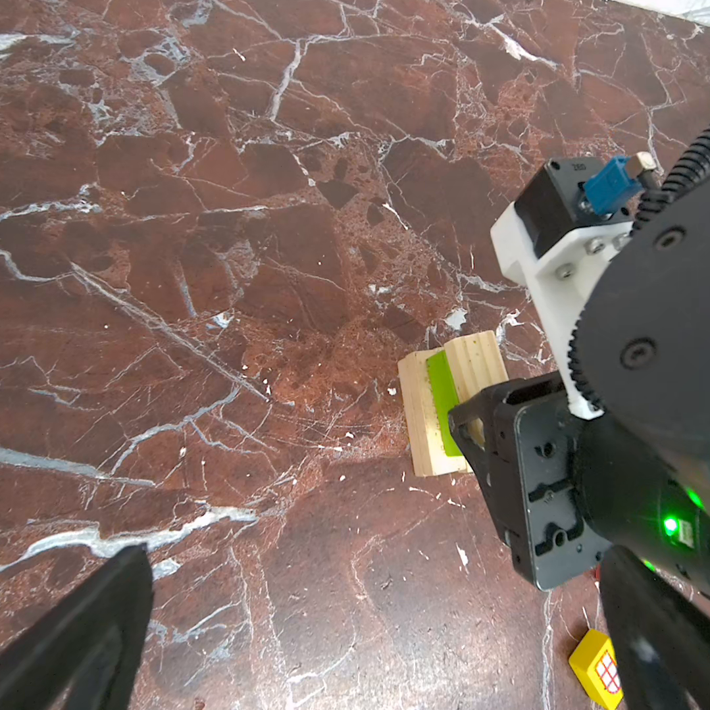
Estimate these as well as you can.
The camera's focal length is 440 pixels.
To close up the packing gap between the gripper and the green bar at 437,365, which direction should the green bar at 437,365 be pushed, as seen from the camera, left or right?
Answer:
Left.
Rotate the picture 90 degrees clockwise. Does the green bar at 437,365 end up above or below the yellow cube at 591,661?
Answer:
Above.
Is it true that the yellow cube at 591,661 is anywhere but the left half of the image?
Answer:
Yes.
